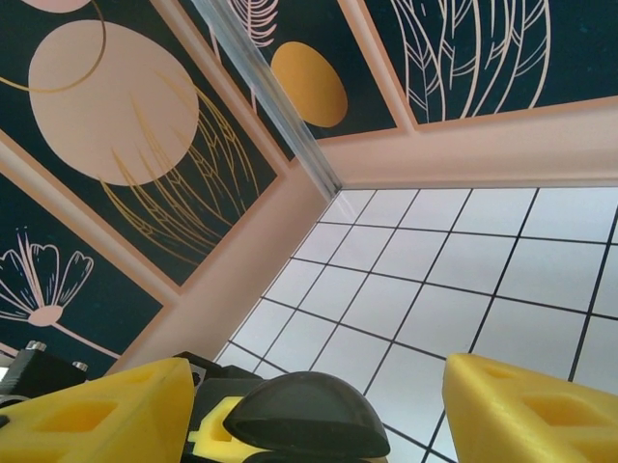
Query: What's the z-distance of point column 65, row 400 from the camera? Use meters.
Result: 0.070 meters.
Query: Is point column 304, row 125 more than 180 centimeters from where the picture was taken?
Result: No.
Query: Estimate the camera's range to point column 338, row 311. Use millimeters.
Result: 603 millimeters.
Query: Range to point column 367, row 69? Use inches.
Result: 24.6 inches.
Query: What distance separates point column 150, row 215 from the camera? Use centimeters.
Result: 65.7 centimeters.
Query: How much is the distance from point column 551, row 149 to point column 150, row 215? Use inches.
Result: 25.2 inches.
